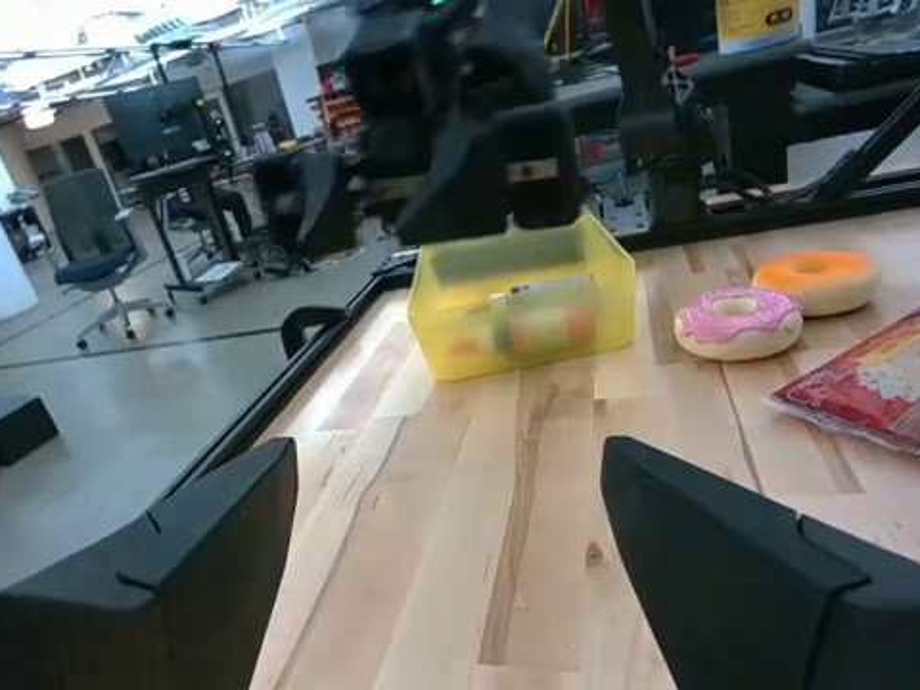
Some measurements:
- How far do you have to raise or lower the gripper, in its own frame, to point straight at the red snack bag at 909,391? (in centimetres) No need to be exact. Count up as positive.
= -8
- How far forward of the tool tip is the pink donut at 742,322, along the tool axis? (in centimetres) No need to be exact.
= 32
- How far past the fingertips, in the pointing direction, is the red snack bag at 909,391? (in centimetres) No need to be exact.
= 21
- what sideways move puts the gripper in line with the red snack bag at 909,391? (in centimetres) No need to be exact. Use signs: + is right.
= 27
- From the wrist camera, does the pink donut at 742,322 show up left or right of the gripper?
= right
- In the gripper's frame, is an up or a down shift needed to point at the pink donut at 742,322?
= down
